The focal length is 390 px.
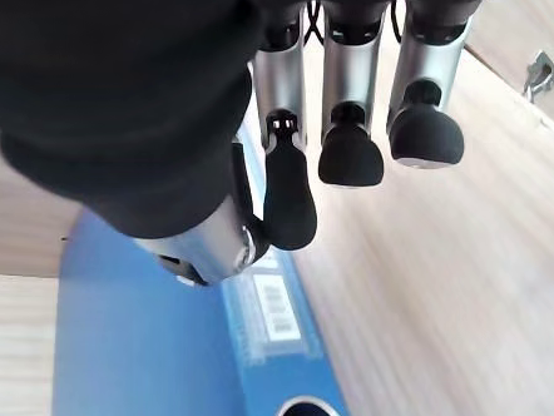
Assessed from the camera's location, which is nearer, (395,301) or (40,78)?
(40,78)

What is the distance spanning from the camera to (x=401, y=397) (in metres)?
0.151

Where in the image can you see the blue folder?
(164, 402)

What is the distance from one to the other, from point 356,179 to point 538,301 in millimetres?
77

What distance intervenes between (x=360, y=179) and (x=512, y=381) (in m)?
0.087

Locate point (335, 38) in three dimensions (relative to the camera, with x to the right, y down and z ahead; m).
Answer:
(0.018, -0.053, 0.130)

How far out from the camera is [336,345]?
173 mm

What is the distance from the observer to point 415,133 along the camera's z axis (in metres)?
0.119

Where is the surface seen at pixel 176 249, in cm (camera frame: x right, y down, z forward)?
(-2.4, 1.0, 9.1)

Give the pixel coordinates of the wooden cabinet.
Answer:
(508, 290)

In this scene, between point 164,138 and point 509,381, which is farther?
point 509,381

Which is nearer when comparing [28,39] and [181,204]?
[28,39]

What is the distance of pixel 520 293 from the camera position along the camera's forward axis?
5.64 inches

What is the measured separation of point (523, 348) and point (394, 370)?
1.81 inches

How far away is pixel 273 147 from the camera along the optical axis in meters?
0.143

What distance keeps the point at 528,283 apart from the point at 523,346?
2.2 cm

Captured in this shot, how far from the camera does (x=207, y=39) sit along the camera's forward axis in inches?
2.25

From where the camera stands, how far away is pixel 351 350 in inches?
6.64

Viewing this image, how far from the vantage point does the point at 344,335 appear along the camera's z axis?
173mm
